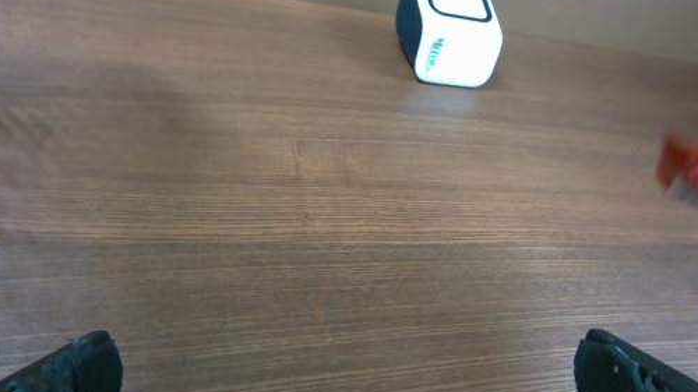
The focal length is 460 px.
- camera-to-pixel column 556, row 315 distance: 11.0 inches
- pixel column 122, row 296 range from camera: 8.9 inches
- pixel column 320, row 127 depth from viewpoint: 14.5 inches
